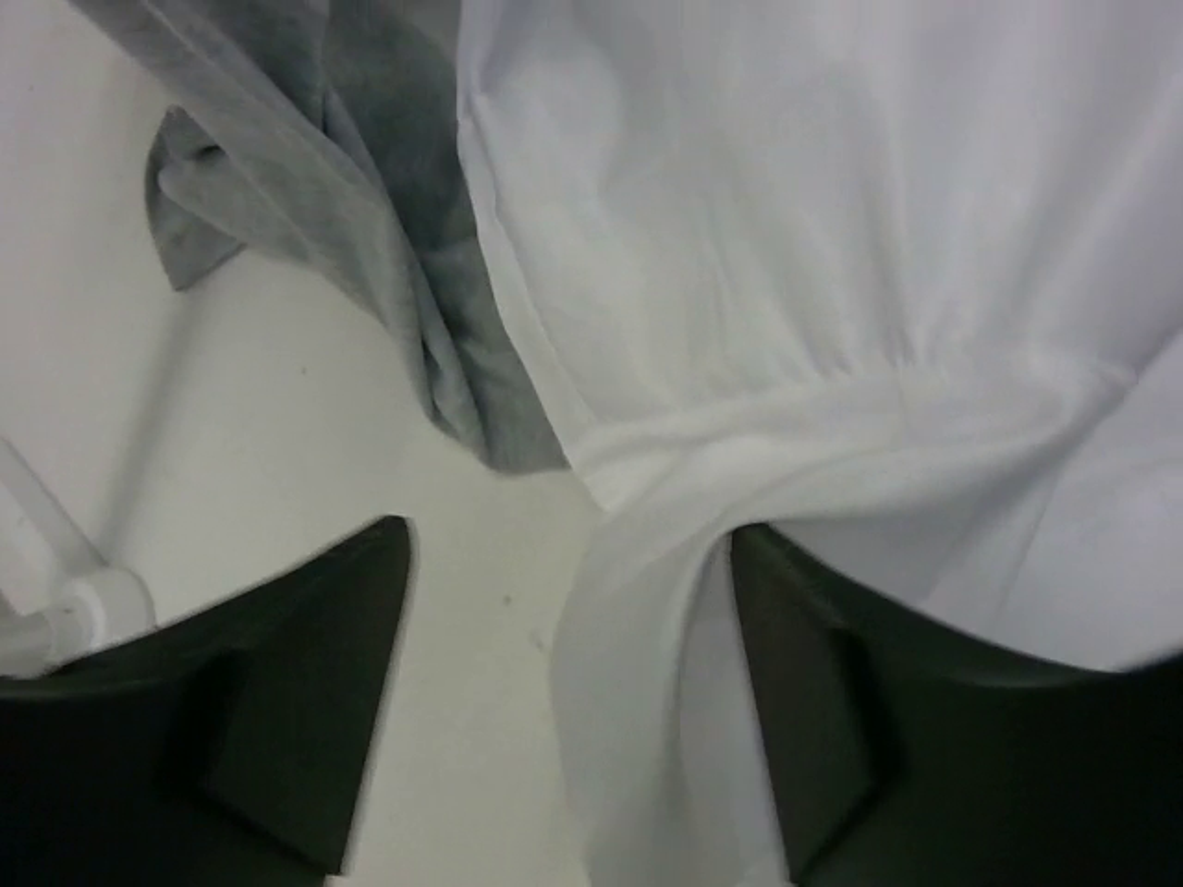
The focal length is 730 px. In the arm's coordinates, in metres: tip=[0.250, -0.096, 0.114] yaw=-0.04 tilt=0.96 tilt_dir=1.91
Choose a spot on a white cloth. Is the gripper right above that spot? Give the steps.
White cloth: at (779, 272)
Where the gripper would land: (737, 492)
Offset right in the picture ≈ 0.030 m
Offset up in the picture ≈ 0.061 m
Picture right, in the arm's axes = (cos(yaw), sin(yaw)) = (cos(-0.04), sin(-0.04)) = (0.999, -0.040)
Picture up, in the arm's axes = (-sin(yaw), cos(yaw)) = (0.040, 0.999)
Move = offset right × picture right + offset up × picture up = 0.030 × (0.999, -0.040) + 0.061 × (0.040, 0.999) = (0.032, 0.060) m
Target = tip + move = (0.250, -0.096) + (0.032, 0.060) = (0.282, -0.036) m
Length of the move = √(0.032² + 0.060²) = 0.068 m
Lined up (within 0.02 m)? 0.068 ≥ 0.02, so no
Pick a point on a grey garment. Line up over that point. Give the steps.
Grey garment: at (305, 148)
Where the gripper would land: (737, 492)
Offset right in the picture ≈ -0.104 m
Offset up in the picture ≈ 0.107 m
Picture right, in the arm's axes = (cos(yaw), sin(yaw)) = (cos(-0.04), sin(-0.04)) = (0.999, -0.040)
Picture up, in the arm's axes = (-sin(yaw), cos(yaw)) = (0.040, 0.999)
Move = offset right × picture right + offset up × picture up = -0.104 × (0.999, -0.040) + 0.107 × (0.040, 0.999) = (-0.100, 0.111) m
Target = tip + move = (0.250, -0.096) + (-0.100, 0.111) = (0.150, 0.015) m
Length of the move = √((-0.100)² + 0.111²) = 0.149 m
Lined up already (within 0.02 m)? 0.149 ≥ 0.02, so no
